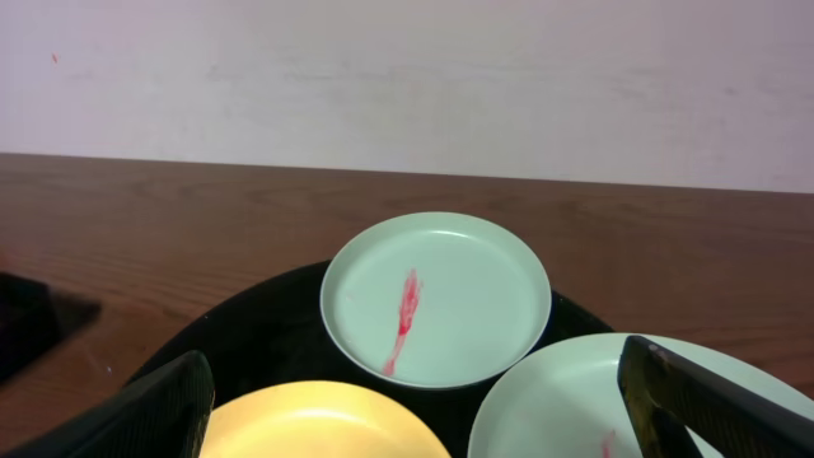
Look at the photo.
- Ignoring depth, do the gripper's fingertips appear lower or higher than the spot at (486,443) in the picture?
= higher
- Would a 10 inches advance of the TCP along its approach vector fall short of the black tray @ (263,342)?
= nope
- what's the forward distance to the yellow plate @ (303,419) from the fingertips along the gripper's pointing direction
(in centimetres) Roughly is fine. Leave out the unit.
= 12
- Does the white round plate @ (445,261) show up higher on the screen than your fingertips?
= yep
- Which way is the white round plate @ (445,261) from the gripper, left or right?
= right
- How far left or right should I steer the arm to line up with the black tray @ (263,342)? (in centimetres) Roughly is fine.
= 11 left
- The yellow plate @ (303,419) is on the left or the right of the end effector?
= left
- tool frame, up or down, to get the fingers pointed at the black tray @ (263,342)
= down
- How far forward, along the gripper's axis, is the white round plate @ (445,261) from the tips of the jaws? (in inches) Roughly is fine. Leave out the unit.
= 10
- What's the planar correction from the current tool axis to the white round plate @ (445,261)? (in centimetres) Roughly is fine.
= 4 right / 12 down
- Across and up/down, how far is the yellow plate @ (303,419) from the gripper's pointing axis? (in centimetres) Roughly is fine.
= 7 left / 15 down
